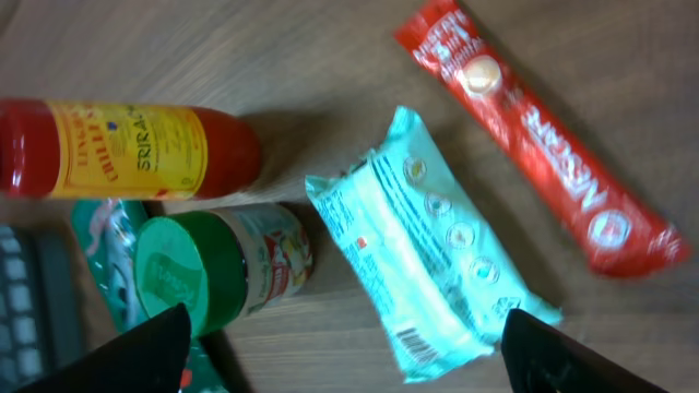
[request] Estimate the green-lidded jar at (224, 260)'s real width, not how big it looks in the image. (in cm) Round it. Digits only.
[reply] 6
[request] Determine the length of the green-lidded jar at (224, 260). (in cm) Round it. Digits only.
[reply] 10
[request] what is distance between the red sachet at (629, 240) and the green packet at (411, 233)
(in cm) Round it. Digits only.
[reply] 9
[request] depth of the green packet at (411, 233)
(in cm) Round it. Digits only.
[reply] 16
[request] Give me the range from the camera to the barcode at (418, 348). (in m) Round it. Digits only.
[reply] 0.17
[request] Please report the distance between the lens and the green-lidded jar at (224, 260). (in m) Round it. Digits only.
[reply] 0.17
